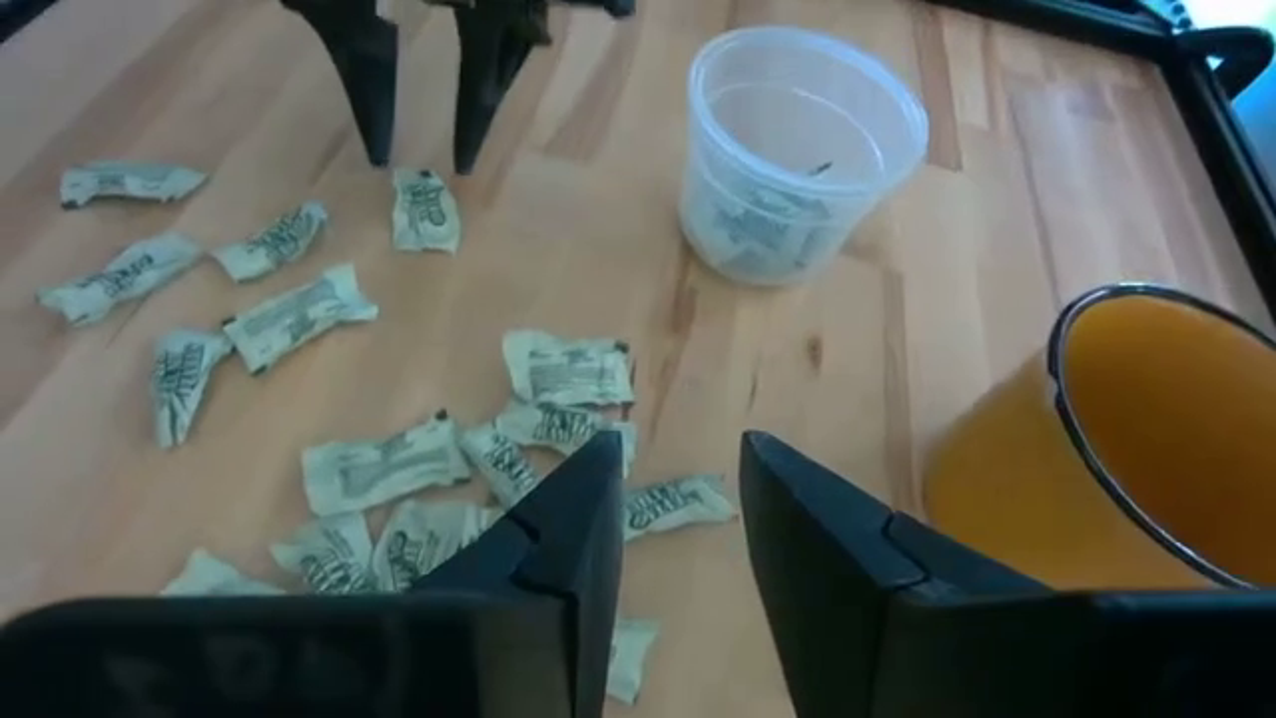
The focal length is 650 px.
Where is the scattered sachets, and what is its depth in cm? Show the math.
Location: (569, 369)
Edges: (504, 363), (631, 377)
Size in pixels = sqrt((631 - 504)^2 + (377 - 363)^2) = 128 px
Actual size ≈ 5.5 cm
Distance = focal length * actual size / size in pixels = 650 * 5.5 / 128 = 27.9 cm
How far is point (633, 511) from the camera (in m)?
0.25
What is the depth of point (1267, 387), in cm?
22.8
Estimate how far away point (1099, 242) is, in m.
0.39
